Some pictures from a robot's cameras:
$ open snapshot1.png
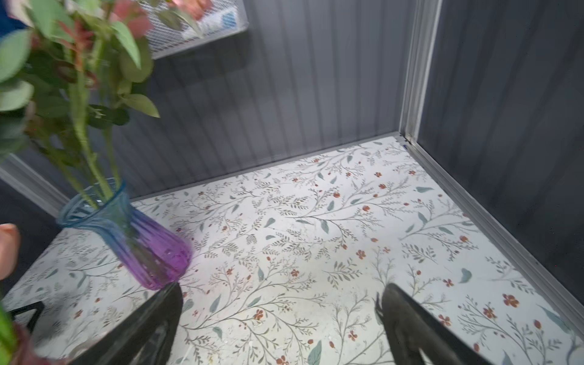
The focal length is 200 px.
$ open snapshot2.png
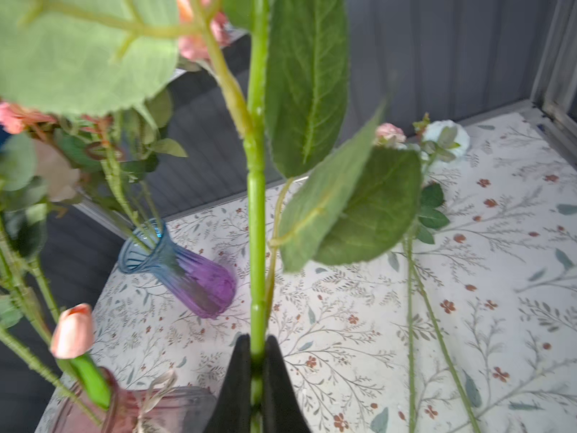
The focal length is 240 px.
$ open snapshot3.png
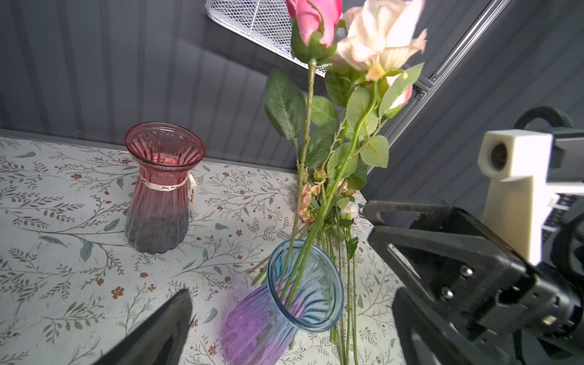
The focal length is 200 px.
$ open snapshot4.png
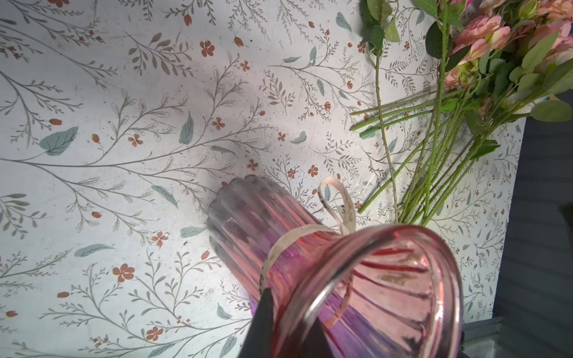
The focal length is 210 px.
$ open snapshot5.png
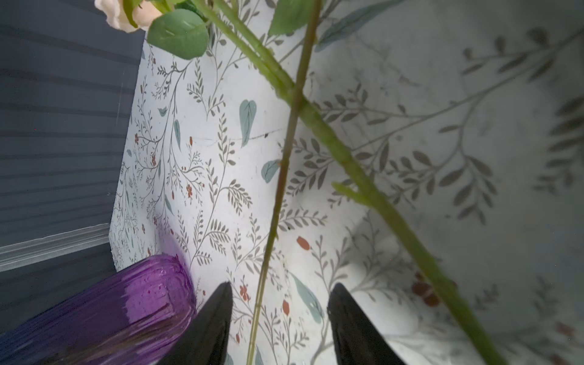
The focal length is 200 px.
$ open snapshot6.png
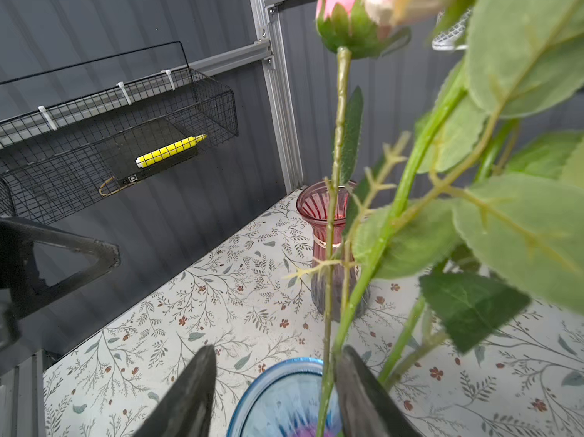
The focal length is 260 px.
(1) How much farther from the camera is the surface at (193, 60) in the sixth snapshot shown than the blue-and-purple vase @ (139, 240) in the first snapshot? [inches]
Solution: 6.5 inches
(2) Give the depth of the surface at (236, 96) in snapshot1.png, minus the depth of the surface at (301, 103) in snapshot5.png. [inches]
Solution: 17.5 inches
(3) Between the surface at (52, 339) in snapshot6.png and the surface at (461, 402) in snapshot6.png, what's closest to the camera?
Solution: the surface at (461, 402) in snapshot6.png
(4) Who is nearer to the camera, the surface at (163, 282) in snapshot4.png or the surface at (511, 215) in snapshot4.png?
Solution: the surface at (163, 282) in snapshot4.png
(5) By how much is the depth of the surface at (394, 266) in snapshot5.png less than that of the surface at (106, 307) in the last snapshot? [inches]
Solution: 19.1 inches
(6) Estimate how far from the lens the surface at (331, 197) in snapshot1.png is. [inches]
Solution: approximately 19.6 inches
